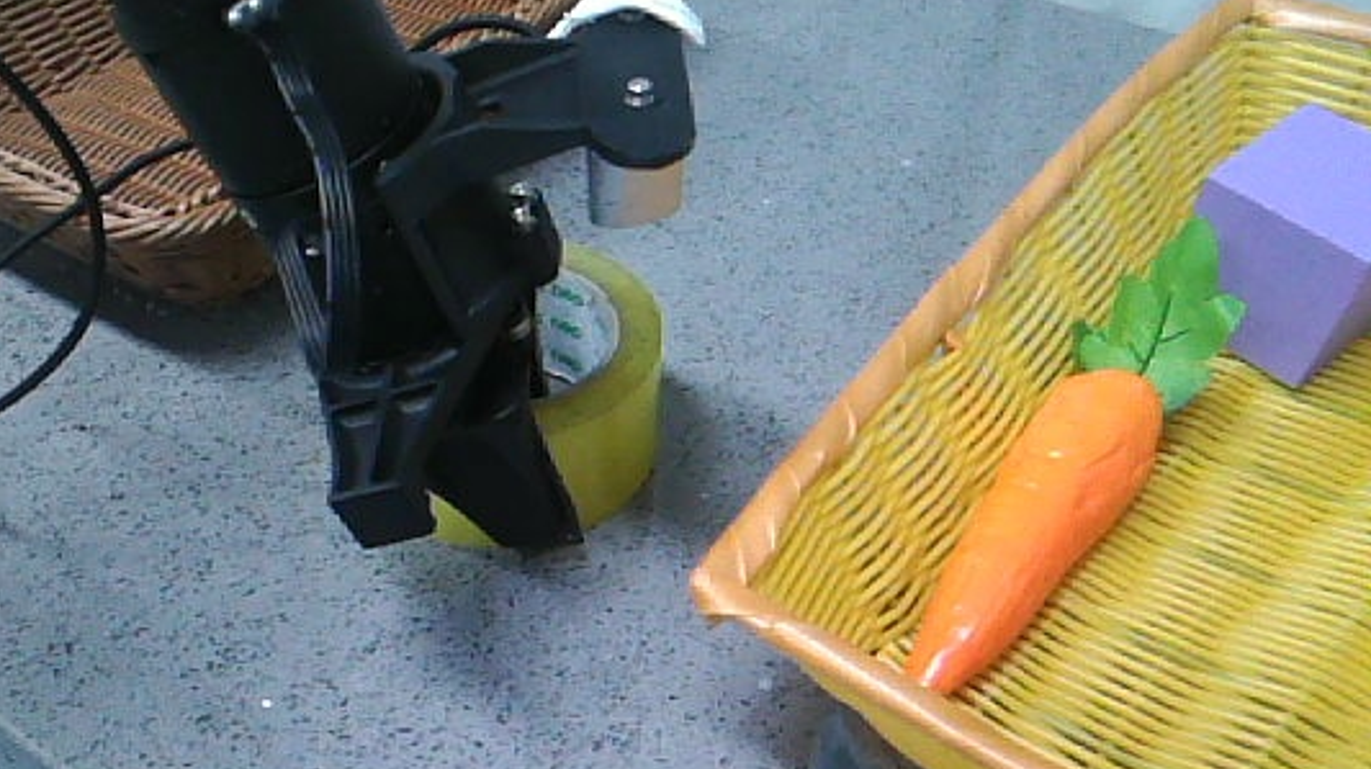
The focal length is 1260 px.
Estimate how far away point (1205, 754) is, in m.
0.346
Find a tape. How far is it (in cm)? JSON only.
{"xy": [616, 405], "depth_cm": 38.6}
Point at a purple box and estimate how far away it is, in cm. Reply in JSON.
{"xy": [1297, 201], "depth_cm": 41.3}
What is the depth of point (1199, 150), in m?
0.489
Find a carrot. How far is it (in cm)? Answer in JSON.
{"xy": [1040, 510], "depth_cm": 36.9}
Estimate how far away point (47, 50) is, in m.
0.601
